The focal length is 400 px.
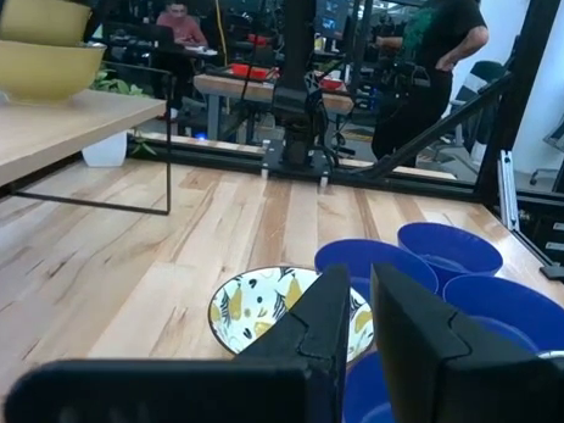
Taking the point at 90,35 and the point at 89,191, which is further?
the point at 89,191

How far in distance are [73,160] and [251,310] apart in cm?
54.4

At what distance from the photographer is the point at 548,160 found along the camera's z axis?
3343 millimetres

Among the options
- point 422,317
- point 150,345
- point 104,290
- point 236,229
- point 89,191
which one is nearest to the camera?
point 422,317

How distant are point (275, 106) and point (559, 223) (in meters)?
0.605

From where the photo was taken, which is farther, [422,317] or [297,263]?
[297,263]

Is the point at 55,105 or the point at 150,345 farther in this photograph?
the point at 55,105

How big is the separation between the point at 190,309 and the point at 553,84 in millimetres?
3928

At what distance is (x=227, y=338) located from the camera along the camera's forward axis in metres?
0.290

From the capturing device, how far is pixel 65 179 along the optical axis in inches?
25.20

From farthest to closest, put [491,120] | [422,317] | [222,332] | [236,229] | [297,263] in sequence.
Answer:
[491,120] > [236,229] > [297,263] > [222,332] > [422,317]

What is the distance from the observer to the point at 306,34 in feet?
2.000

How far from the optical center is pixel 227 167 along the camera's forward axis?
0.763 m

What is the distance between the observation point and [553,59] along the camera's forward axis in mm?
3153

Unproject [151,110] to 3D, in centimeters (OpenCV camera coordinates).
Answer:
(-14.2, -11.2, 45.5)

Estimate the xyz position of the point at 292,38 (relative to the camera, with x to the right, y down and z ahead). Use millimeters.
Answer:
(18, -269, 616)

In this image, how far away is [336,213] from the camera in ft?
2.057

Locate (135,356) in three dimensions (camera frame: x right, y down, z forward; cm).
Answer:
(-11.4, 11.4, 32.3)

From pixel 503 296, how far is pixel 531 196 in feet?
1.559

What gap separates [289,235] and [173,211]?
0.168 metres

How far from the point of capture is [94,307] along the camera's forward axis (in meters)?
0.373

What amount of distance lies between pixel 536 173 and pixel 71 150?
4.003 metres

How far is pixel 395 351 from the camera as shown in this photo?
0.263 feet
